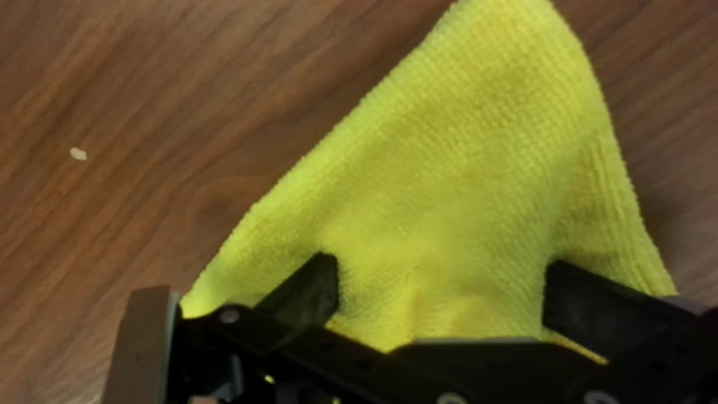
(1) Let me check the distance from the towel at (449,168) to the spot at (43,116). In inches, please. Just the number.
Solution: 5.3
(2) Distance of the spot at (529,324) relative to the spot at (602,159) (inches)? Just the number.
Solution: 2.4
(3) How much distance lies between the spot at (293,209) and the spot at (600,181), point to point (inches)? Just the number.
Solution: 3.7
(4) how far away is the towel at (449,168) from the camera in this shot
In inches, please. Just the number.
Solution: 5.0
